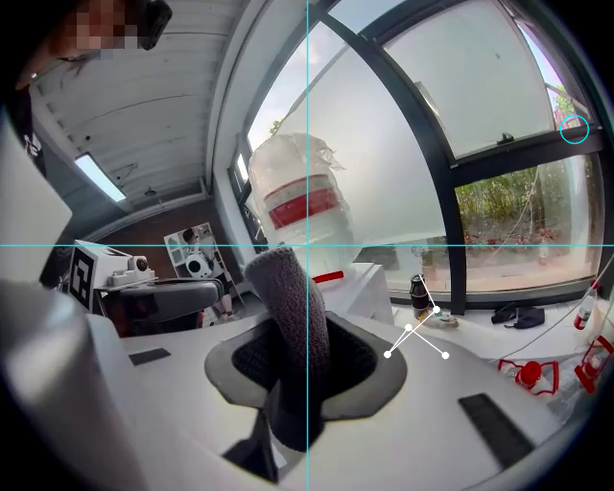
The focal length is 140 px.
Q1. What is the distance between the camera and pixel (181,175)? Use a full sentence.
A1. The depth of pixel (181,175) is 89.3in.

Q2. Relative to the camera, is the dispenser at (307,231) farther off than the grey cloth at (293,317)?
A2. Yes.

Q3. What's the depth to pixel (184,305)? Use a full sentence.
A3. The depth of pixel (184,305) is 4.0in.

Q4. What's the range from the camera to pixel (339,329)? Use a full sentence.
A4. Pixel (339,329) appears at a camera distance of 3.0in.

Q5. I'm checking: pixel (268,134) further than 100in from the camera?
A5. No.

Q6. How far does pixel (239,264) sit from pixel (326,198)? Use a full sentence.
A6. The direct distance between pixel (326,198) and pixel (239,264) works out to 121.9in.

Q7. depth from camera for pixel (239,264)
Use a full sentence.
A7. The camera's distance to pixel (239,264) comes out to 118.2in.

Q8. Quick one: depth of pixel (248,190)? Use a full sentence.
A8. Pixel (248,190) has a depth from the camera of 83.8in.

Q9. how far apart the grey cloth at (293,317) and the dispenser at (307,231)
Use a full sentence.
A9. The distance of the grey cloth at (293,317) from the dispenser at (307,231) is about 11.9in.

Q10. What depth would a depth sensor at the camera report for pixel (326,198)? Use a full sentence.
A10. Pixel (326,198) lies at roughly 14.7in from the camera.

